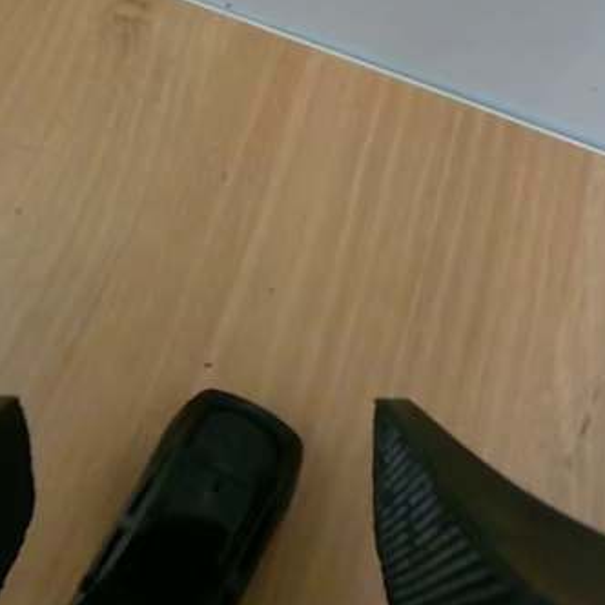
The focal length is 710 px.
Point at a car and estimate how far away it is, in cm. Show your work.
Pixel: (183, 527)
Endpoints: (119, 520), (244, 587)
Size in pixels = √((244 - 119)² + (587 - 520)²) = 142 px
Actual size ≈ 2.6 cm
Depth = focal length × actual size / size in pixels = 710 × 2.6 / 142 = 13.0 cm
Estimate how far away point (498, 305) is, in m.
0.17
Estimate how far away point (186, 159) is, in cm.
17.5
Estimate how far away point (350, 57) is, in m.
0.19
